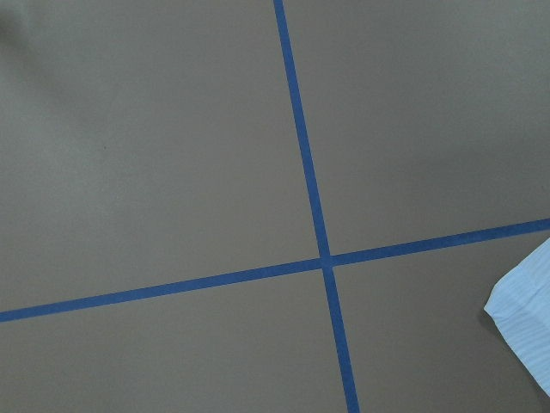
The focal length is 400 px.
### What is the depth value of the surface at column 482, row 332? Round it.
34 cm.

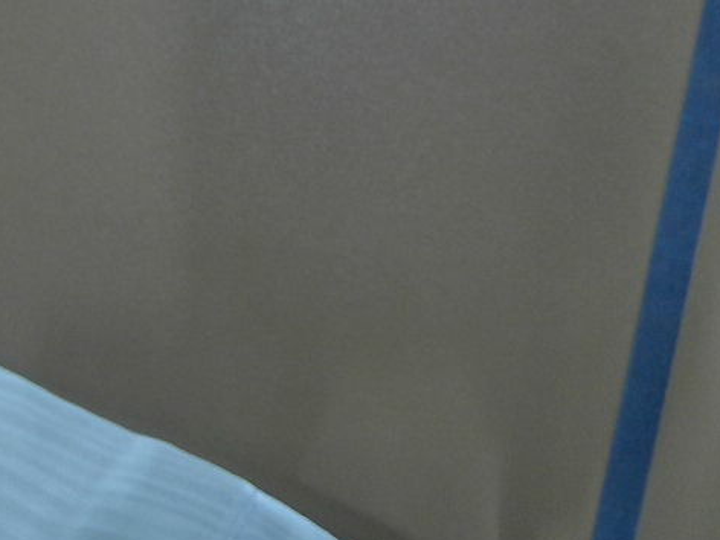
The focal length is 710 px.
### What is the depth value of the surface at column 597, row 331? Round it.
16 cm.

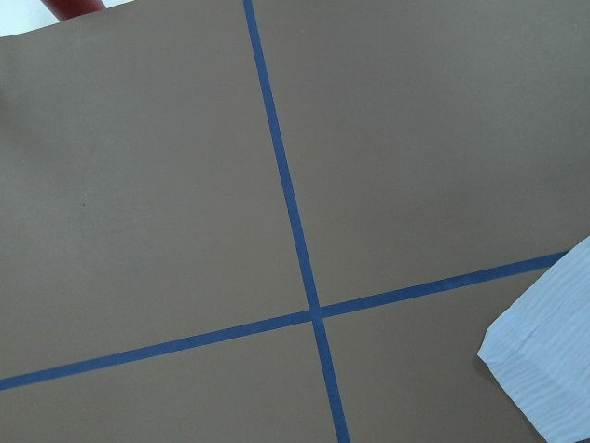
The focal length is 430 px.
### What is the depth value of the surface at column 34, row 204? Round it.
46 cm.

